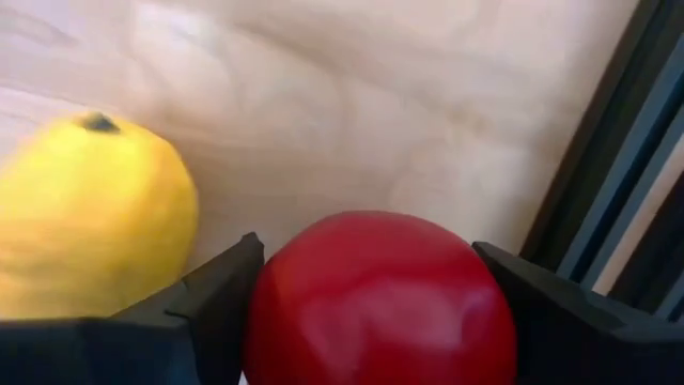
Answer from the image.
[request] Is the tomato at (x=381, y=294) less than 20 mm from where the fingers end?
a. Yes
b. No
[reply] b
